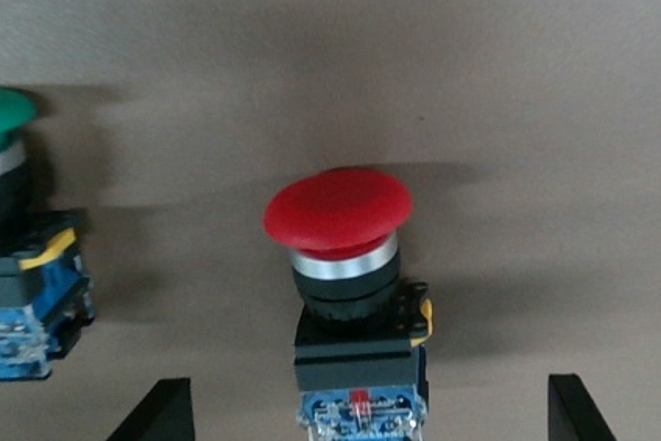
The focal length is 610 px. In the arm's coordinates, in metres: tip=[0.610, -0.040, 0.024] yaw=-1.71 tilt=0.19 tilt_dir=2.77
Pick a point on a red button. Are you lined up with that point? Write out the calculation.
Red button: at (349, 313)
Going straight down, the gripper lands at: (371, 380)
Gap right in the image ~ -0.005 m
Gap up in the image ~ 0.020 m
Image right, in the arm's axes = (cos(yaw), sin(yaw)) = (cos(-1.71), sin(-1.71)) = (-0.139, -0.990)
Image up, in the arm's axes = (-sin(yaw), cos(yaw)) = (0.990, -0.139)
Move = gap right * image right + gap up * image up = -0.005 * (-0.139, -0.990) + 0.020 * (0.990, -0.139) = (0.020, 0.002) m
Target = tip + move = (0.610, -0.040) + (0.020, 0.002) = (0.630, -0.038) m
Distance to move = sqrt(0.020**2 + 0.002**2) = 0.02010 m
Lined up (within 0.02 m)? 0.02010 >= 0.02, so no
